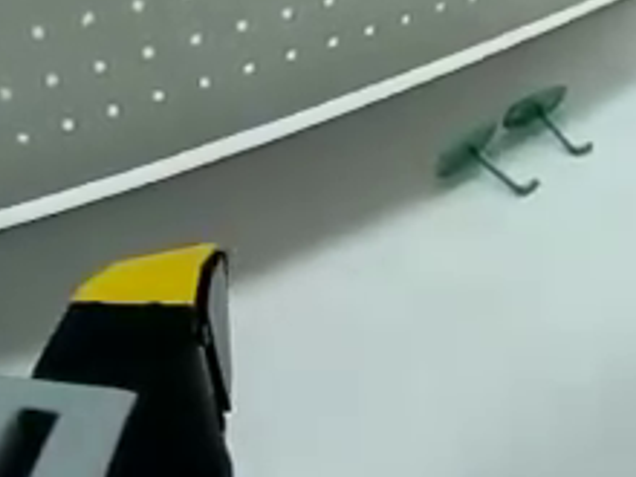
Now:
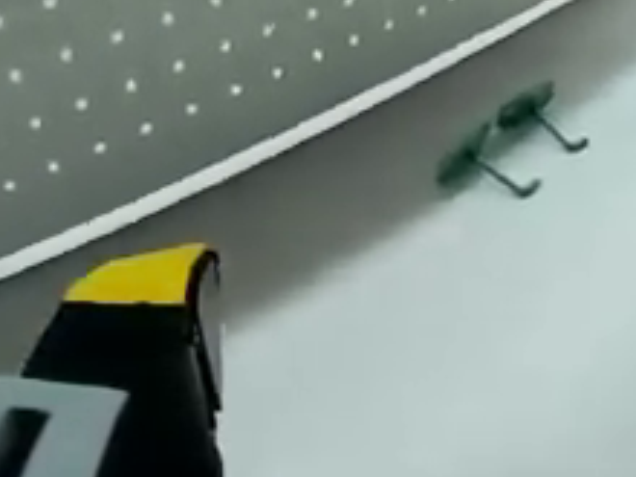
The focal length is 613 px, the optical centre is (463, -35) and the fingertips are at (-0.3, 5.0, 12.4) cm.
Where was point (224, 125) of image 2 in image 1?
[236, 101]
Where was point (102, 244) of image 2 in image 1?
[108, 207]
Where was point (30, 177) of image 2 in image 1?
[43, 132]
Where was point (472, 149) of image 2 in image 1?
[476, 145]
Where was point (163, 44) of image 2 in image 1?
[182, 17]
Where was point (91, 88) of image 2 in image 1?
[109, 51]
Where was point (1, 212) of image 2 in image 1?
[11, 162]
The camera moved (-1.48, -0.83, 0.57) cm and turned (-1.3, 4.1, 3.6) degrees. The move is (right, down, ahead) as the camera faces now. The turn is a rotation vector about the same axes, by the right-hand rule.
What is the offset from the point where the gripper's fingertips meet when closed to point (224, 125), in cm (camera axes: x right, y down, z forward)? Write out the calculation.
Match in image 1: (236, 101)
Lens distortion: too large to triangulate
Depth ≈ 29.5 cm
Right of the camera ≈ -12.5 cm
Down from the camera ≈ 8.4 cm
From the fingertips = (right, down, depth) - fingertips = (-12.5, 8.4, 29.5) - (-0.3, 5.0, 12.4) = (-12.2, 3.4, 17.1) cm
Is that point where the fingertips would close? no
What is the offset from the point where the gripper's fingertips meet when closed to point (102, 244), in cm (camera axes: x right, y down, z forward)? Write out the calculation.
Match in image 1: (108, 207)
Lens distortion: too large to triangulate
Depth ≈ 24.8 cm
Right of the camera ≈ -18.3 cm
Down from the camera ≈ 14.1 cm
From the fingertips = (right, down, depth) - fingertips = (-18.3, 14.1, 24.8) - (-0.3, 5.0, 12.4) = (-18.0, 9.1, 12.4) cm
Is that point where the fingertips would close? no
